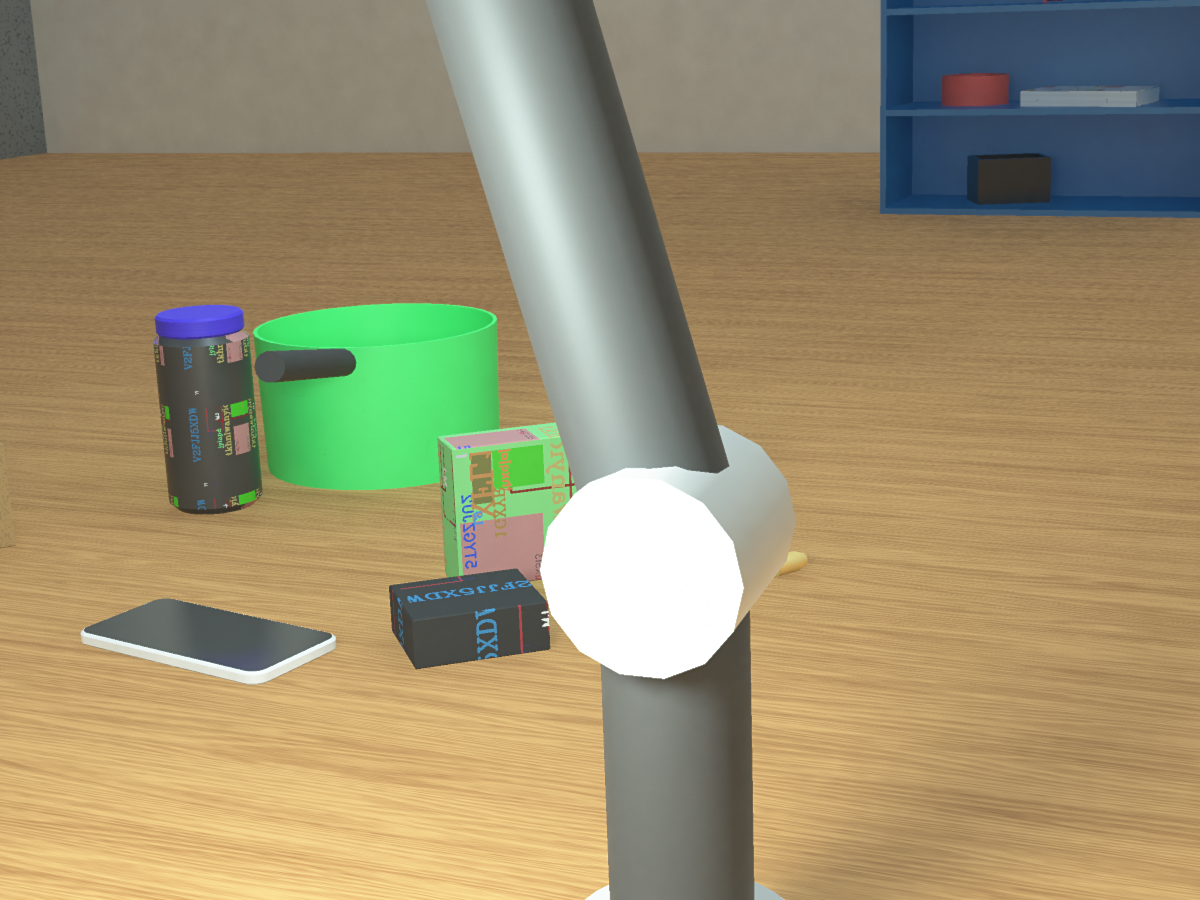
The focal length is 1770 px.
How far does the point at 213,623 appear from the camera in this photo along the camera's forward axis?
3.553ft

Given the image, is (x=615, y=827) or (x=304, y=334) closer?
(x=615, y=827)

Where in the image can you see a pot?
(373, 391)

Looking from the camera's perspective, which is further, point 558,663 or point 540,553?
point 540,553

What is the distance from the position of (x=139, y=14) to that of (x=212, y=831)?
4.226m

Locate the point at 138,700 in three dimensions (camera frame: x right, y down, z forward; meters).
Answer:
(-0.258, 0.140, 0.988)

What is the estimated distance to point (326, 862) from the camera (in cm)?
79.4

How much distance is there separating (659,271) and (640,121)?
3.719 m

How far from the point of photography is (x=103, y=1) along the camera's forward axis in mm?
4732

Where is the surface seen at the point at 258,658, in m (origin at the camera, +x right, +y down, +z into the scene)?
(-0.197, 0.120, 1.022)

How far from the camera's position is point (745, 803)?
0.635m

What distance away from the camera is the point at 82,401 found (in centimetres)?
175.4

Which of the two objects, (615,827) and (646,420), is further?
(615,827)

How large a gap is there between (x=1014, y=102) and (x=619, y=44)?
144.7 centimetres

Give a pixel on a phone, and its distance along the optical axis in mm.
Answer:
[209,640], 1054 mm

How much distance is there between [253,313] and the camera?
2.222 metres

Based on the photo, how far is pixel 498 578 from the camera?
1078 millimetres

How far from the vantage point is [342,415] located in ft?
4.537

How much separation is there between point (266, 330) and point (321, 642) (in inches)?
19.78
